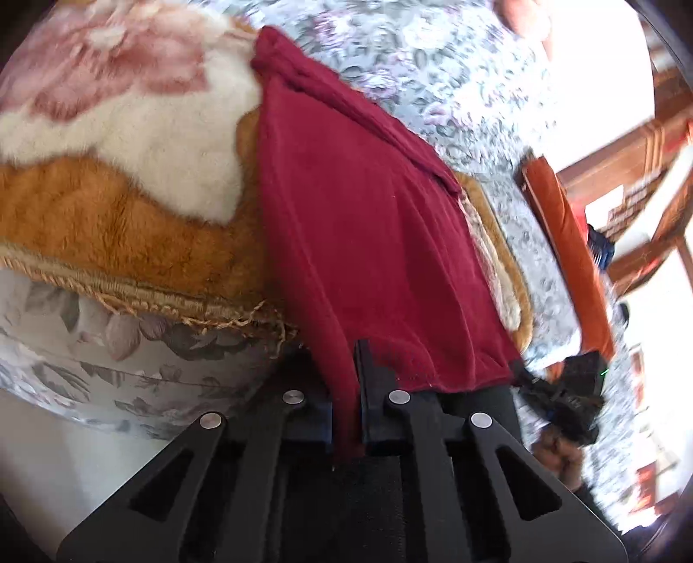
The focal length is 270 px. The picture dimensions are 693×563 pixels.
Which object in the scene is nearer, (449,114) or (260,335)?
(260,335)

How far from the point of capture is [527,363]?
444mm

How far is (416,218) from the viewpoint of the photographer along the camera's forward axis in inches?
9.24

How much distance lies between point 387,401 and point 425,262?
157 millimetres

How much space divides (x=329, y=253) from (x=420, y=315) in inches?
3.41

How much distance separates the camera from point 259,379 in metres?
0.161

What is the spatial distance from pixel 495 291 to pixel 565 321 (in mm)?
270

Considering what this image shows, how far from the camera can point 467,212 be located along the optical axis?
528 millimetres

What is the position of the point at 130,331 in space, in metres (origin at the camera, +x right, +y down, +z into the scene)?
(-0.109, 0.025, 0.103)

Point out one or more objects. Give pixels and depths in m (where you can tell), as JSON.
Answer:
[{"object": "floral bedspread", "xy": [130, 355], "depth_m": 0.106}, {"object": "orange plush blanket", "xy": [108, 230]}]

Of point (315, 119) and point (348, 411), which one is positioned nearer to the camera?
point (348, 411)

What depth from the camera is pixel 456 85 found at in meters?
0.460

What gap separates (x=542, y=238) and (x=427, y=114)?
445 mm

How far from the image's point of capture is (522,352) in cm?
43.1

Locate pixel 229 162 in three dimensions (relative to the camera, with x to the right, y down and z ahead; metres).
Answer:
(-0.068, -0.073, 0.139)

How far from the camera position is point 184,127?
12.0 centimetres

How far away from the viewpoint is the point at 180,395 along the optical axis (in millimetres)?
134

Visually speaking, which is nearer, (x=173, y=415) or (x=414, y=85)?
(x=173, y=415)
